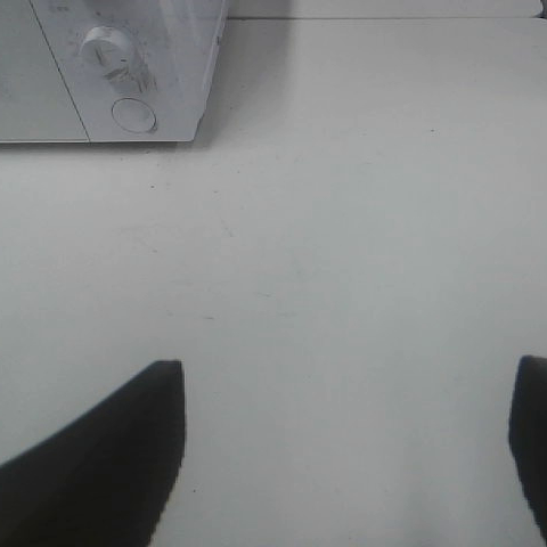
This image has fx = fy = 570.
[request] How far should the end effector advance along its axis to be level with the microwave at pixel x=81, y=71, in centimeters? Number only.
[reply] 37.3
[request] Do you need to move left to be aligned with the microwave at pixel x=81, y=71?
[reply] yes
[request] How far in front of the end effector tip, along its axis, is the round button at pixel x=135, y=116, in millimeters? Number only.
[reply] 395
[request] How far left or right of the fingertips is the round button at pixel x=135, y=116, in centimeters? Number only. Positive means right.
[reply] -17.3
